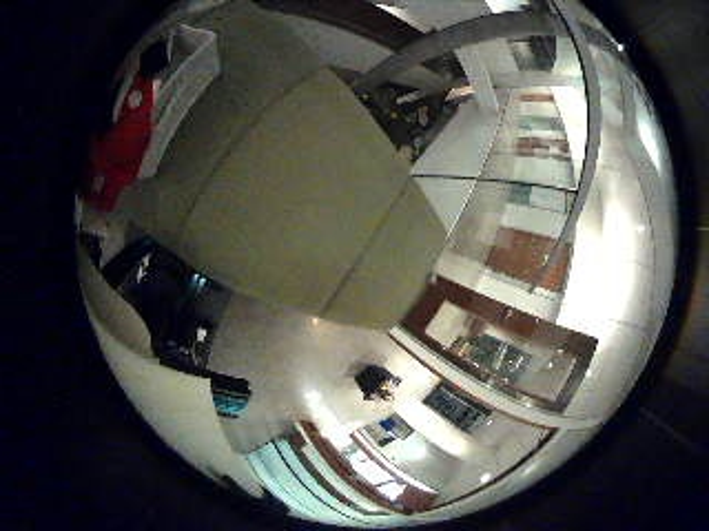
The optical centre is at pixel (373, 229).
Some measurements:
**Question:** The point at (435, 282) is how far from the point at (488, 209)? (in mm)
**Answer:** about 1621 mm

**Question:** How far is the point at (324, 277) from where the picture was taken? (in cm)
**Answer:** about 57.3 cm

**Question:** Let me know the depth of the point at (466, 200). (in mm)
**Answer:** about 2249 mm

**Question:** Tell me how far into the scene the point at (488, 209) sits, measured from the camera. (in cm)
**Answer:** about 246.6 cm

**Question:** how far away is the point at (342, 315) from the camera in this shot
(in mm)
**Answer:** about 659 mm

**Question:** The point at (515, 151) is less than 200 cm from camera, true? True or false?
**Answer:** false

